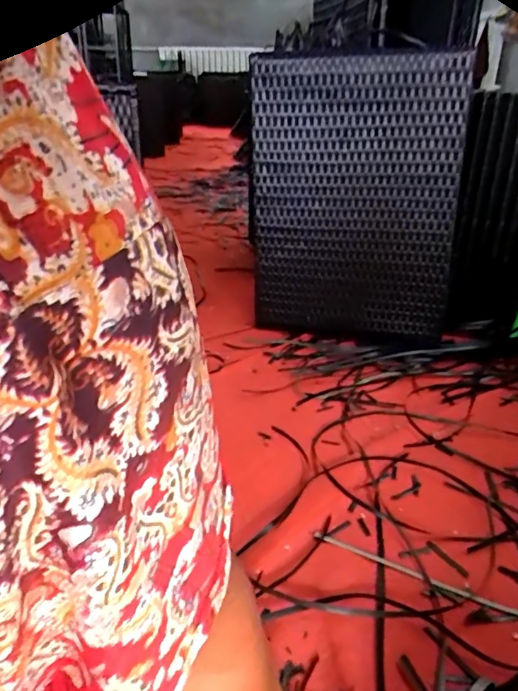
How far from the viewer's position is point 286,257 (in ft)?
4.697

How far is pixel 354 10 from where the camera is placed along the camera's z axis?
4.280 ft

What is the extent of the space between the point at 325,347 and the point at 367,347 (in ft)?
0.356

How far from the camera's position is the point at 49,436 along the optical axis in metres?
0.137

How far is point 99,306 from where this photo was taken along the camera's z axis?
0.471 ft

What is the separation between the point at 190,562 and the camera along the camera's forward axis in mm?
211

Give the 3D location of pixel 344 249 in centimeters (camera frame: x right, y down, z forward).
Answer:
(21.4, -24.1, 134.6)

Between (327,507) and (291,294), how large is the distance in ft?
2.469

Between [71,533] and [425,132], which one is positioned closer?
[71,533]

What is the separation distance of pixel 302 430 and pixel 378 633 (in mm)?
461

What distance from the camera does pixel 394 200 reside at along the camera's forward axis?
1.288 m

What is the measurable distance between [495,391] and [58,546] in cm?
120.0

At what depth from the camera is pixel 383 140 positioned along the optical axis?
1.240m

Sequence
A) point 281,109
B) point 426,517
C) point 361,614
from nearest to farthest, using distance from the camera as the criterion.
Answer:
point 361,614 < point 426,517 < point 281,109

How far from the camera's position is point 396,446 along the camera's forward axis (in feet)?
3.332

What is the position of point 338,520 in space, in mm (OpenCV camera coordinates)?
(127, 280, 858)

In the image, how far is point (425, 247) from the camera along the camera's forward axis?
4.122 ft

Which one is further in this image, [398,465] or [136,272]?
[398,465]

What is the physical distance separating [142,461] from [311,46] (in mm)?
1427

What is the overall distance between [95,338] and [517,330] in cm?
146.4

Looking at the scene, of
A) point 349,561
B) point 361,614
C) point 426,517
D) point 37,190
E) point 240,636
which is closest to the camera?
point 37,190

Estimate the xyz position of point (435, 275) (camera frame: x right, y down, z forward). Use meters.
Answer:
(0.422, -0.166, 1.279)

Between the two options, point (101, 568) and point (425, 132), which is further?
point (425, 132)
